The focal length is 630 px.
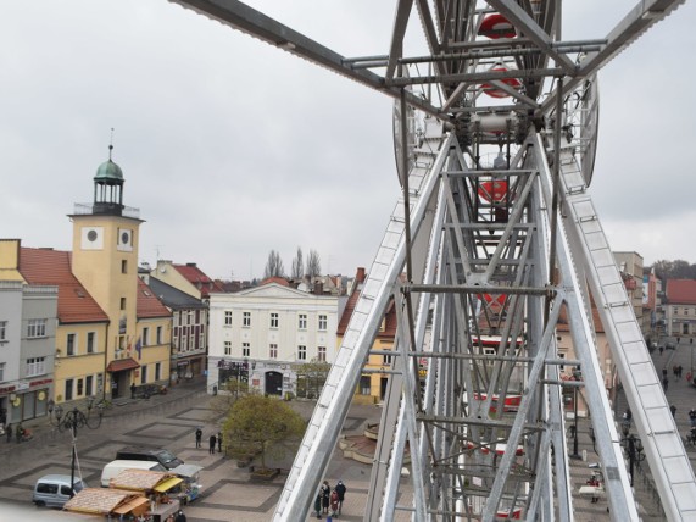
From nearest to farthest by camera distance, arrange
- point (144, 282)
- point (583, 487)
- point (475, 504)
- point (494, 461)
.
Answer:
point (494, 461) → point (475, 504) → point (583, 487) → point (144, 282)

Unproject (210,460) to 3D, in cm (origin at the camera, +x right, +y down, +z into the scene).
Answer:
(-596, 863, 2691)

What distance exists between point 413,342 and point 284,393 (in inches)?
1385

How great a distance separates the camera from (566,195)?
7103mm

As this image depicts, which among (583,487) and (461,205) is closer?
(461,205)

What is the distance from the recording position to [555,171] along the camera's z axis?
5570 mm

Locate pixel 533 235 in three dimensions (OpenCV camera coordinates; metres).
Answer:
(2.59, -0.35, 8.82)

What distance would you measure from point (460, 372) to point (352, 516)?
447 inches

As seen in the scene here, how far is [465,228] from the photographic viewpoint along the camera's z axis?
31.8 ft

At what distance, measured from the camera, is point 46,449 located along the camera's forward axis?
28131 mm

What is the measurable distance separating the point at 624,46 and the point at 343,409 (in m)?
3.42

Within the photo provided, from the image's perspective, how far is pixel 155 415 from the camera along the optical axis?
36.0 metres

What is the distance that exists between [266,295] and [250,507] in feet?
73.5

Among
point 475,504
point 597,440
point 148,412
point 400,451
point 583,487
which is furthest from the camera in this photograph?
point 148,412

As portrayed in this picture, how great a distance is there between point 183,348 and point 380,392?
17887mm

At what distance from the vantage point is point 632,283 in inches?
2002

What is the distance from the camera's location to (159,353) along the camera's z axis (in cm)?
4524

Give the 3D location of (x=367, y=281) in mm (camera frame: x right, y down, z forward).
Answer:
(203, 211, 6558)

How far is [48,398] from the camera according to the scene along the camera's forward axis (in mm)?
34074

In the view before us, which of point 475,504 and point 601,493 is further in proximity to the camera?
point 601,493

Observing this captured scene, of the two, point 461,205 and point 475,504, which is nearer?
point 461,205

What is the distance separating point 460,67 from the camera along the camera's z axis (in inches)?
299

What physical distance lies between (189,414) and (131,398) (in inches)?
270
